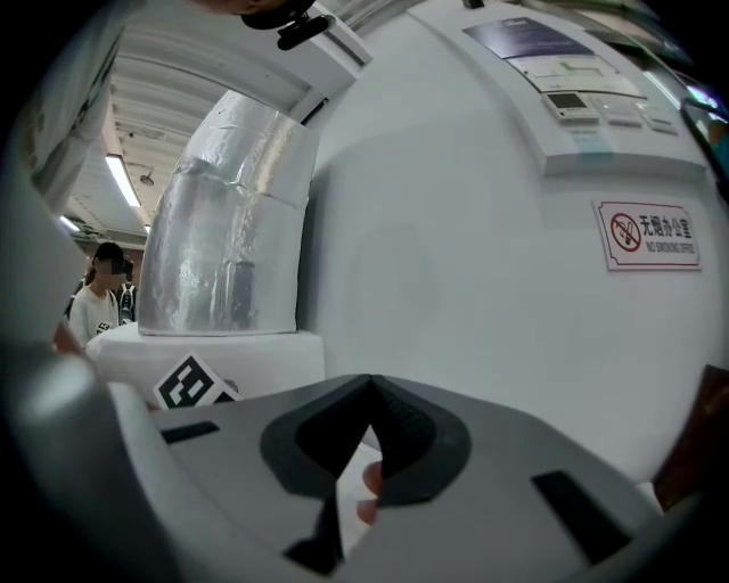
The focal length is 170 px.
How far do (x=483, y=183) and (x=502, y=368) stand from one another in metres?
0.315

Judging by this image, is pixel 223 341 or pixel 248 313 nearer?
pixel 223 341

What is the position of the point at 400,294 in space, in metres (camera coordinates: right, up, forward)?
(0.063, -0.008, 0.334)

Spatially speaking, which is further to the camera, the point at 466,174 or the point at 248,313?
the point at 248,313

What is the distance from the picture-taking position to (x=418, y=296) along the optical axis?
12.18 inches

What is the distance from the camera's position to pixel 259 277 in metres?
0.357

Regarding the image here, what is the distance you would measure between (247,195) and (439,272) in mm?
458

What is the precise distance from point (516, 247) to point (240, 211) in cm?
54.5

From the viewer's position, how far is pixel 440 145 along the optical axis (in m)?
0.305

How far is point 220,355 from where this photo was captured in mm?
239

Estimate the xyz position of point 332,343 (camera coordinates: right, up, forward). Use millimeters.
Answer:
(-96, -141, 438)

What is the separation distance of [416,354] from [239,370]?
332 millimetres

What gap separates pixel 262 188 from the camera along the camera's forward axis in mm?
355

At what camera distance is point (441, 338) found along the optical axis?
0.274 metres

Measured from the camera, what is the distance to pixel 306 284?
1.795 ft

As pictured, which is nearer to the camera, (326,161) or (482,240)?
(482,240)

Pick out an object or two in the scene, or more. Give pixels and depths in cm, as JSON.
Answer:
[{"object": "silver duct", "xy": [227, 227], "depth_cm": 30.0}]

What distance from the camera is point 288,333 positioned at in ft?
1.322
